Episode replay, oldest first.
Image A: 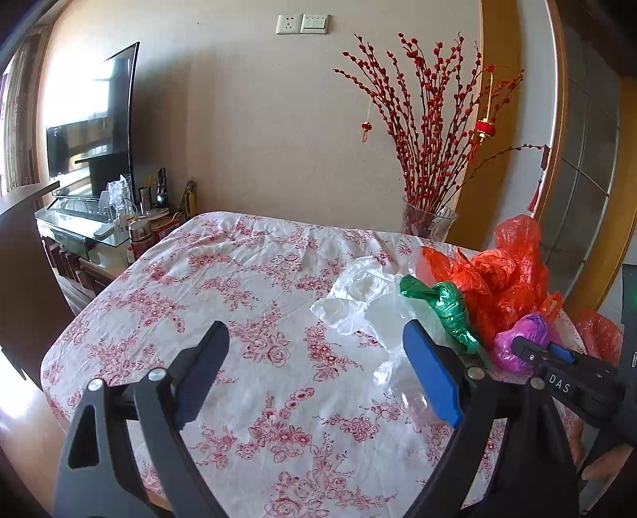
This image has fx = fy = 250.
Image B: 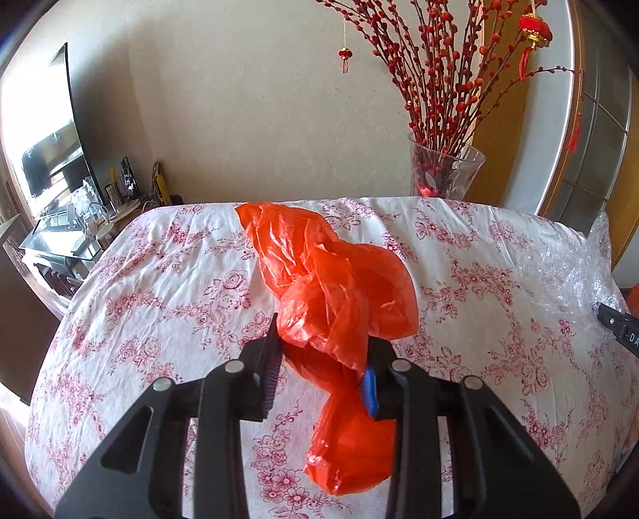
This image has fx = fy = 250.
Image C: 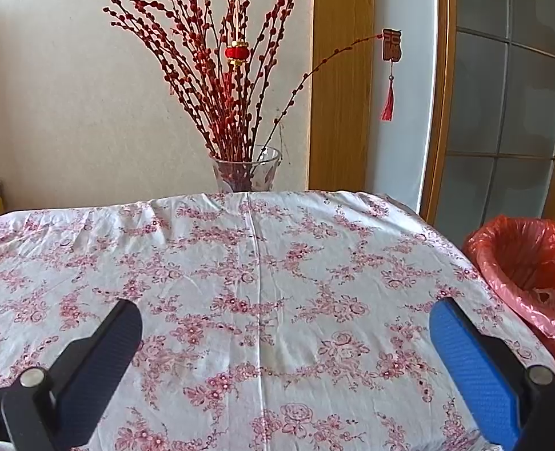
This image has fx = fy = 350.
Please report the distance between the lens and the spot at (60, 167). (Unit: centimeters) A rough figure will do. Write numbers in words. eighty-eight centimetres
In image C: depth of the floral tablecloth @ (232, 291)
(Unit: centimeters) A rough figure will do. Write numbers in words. thirty-four centimetres
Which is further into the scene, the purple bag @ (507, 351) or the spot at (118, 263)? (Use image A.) the spot at (118, 263)
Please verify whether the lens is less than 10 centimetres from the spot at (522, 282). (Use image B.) no
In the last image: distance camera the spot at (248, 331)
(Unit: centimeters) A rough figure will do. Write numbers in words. twenty-nine centimetres
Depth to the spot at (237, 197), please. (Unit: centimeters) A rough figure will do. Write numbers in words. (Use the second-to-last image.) seventy-seven centimetres
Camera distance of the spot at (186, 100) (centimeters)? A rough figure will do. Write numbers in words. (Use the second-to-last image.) fifty-four centimetres
